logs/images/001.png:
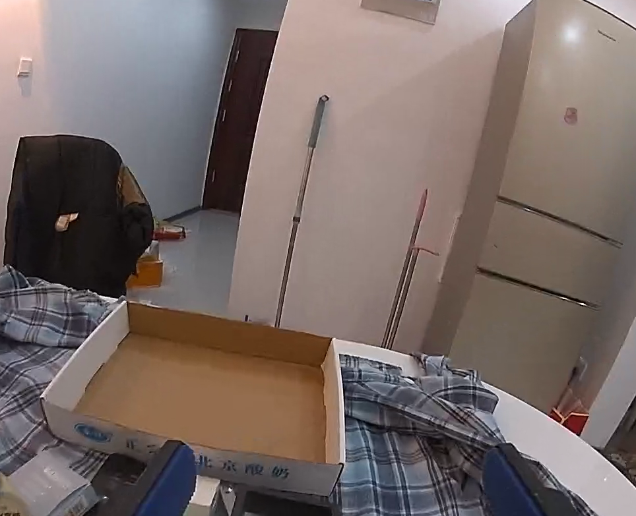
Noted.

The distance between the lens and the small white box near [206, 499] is 214 millimetres.
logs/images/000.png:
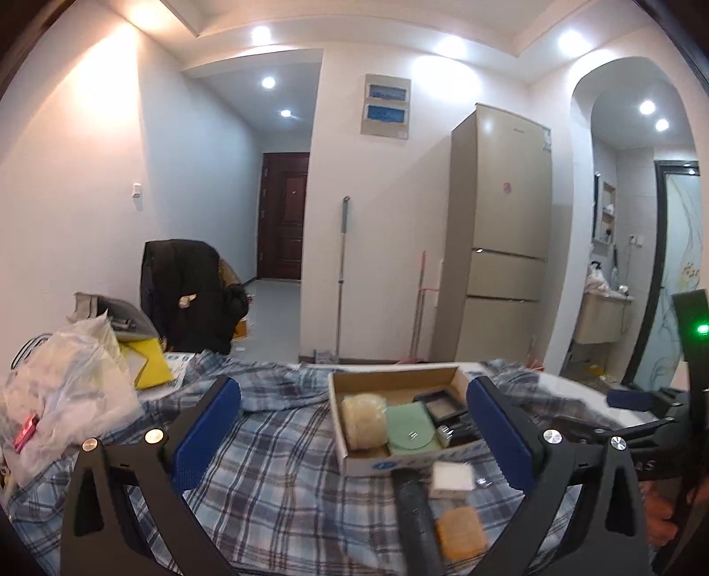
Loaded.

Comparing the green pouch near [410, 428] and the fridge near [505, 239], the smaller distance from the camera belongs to the green pouch.
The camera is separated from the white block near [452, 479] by 246 millimetres.
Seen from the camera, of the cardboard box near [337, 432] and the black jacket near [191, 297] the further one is the black jacket.
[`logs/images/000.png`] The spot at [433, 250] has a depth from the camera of 1759 millimetres.
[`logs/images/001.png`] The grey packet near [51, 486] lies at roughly 186 millimetres from the camera.
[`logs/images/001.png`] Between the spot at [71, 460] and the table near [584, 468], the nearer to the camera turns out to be the spot at [71, 460].
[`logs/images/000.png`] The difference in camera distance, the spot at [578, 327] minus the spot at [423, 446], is 1210 millimetres.
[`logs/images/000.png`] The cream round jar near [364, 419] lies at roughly 294 millimetres from the camera.
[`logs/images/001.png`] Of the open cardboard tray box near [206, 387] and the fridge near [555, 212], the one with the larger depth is the fridge.
